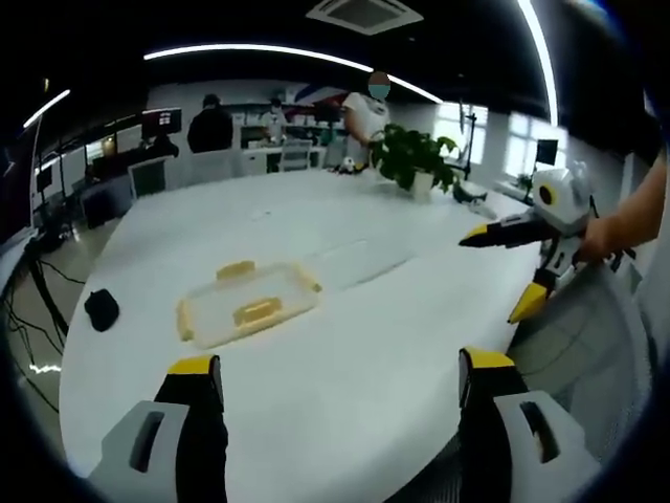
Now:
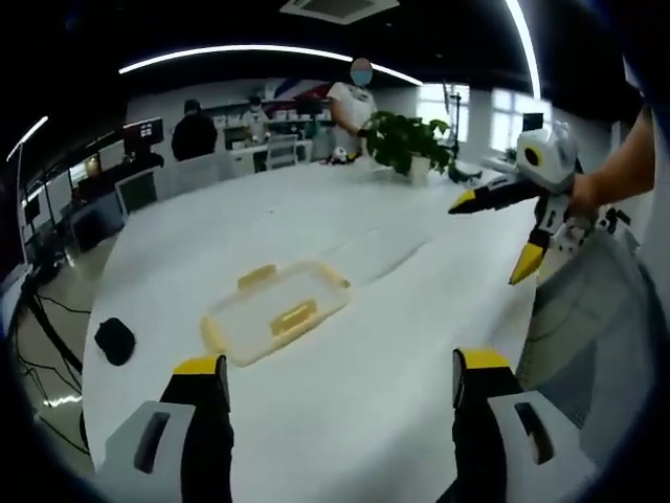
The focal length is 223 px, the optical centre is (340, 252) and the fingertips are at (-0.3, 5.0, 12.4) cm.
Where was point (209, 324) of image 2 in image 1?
[184, 307]
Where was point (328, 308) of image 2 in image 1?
[294, 308]
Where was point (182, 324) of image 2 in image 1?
[163, 304]
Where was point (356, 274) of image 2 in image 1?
[333, 279]
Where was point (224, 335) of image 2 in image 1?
[195, 319]
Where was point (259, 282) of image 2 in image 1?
[237, 276]
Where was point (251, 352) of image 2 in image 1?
[215, 338]
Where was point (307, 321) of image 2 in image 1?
[271, 316]
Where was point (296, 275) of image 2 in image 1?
[273, 274]
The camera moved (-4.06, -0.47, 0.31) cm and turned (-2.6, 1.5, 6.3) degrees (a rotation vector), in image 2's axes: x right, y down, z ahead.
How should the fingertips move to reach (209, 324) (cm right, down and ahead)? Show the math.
Same point in image 1: (184, 307)
Lens distortion: too large to triangulate
Depth by eye: about 23.5 cm
Right of the camera: about -16.4 cm
Down from the camera: about 9.0 cm
From the fingertips = (right, down, depth) - fingertips = (-16.4, 9.0, 23.5) - (-0.3, 5.0, 12.4) = (-16.1, 4.0, 11.1) cm
Is that point where the fingertips would close? no
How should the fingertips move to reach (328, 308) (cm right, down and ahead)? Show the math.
Same point in image 1: (294, 308)
Lens distortion: small
Without the rotation = (294, 308) rotated by (2.6, -1.5, -6.3) degrees = (294, 303)
Parallax in x = 294 - 328 = -34 px
Pixels from centre = 294 - 340 = -46 px
Depth = (focal length * move right - pixels from centre * move ahead) / parallax = (223 * (-4.06) - (-46) * 0.31) / (-34) = (-905.38 - (-14.26)) / (-34) = -891.12 / (-34) = 26.2 cm
Right of the camera = (x - centre x) * depth / focal length = (328 - 340) * 26.2 / 223 = -1.4 cm
Down from the camera = (y - centre y) * depth / focal length = (308 - 252) * 26.2 / 223 = 6.6 cm
From the fingertips = (right, down, depth) - fingertips = (-1.4, 6.6, 26.2) - (-0.3, 5.0, 12.4) = (-1.1, 1.6, 13.8) cm
Is that point where the fingertips would close? no
